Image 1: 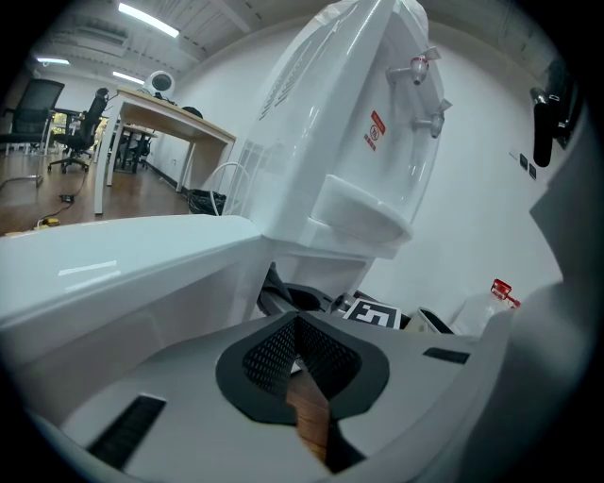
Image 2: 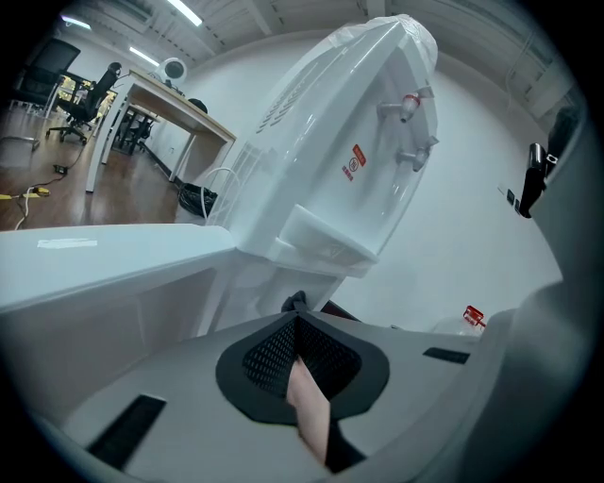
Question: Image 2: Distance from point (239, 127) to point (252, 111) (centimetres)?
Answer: About 19.3 cm.

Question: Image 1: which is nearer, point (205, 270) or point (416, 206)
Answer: That's point (205, 270).

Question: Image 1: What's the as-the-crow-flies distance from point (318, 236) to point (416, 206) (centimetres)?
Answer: ~26.7 cm

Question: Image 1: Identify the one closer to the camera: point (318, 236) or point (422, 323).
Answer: That would be point (318, 236).

